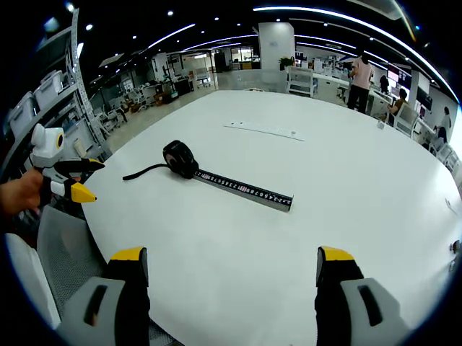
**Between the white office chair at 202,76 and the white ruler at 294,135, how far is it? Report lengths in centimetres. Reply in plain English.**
Measured point to point, the white ruler at 294,135 and the white office chair at 202,76 are 597.3 centimetres apart.

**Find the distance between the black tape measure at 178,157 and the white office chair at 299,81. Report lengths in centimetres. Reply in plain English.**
The black tape measure at 178,157 and the white office chair at 299,81 sit about 292.7 centimetres from each other.

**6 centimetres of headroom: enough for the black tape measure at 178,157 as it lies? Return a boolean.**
False

